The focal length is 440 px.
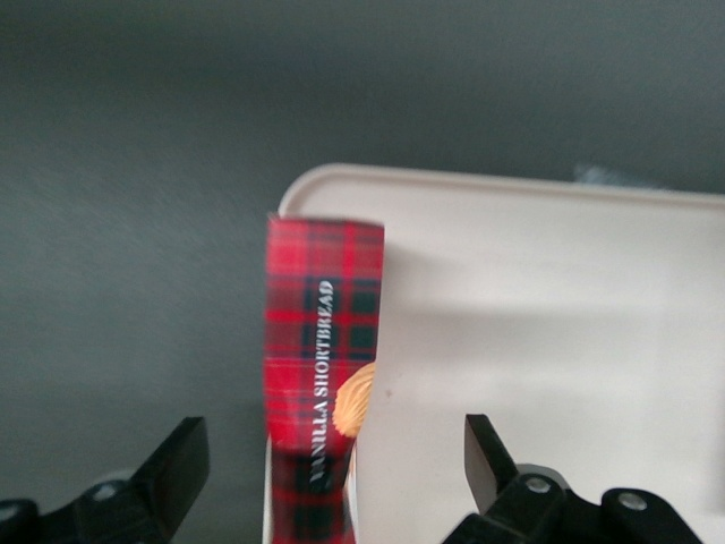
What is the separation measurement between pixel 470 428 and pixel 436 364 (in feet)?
0.46

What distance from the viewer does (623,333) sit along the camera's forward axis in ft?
0.94

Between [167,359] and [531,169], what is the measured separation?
0.25 metres

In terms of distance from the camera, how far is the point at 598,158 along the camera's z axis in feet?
0.94

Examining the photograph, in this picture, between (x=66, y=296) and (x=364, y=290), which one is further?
(x=66, y=296)

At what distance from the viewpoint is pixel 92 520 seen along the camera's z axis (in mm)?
93

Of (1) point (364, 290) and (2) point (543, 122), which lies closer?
(1) point (364, 290)

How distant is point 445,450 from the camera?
0.901ft

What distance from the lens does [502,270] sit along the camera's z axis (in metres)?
0.28

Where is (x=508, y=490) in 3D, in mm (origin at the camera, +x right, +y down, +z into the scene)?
(33, 50, 102)

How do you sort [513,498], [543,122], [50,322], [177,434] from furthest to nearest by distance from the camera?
[543,122] > [50,322] > [177,434] > [513,498]

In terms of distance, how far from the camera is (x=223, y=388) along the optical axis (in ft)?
0.86

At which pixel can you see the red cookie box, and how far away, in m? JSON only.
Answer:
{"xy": [321, 363], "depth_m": 0.157}

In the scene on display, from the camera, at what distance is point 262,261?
0.26 metres

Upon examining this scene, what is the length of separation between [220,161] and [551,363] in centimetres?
24.0

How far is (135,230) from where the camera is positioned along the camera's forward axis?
25.3cm

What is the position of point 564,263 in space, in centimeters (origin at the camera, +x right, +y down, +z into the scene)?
(12.8, -0.9, 28.2)

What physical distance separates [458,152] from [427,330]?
11.3 centimetres
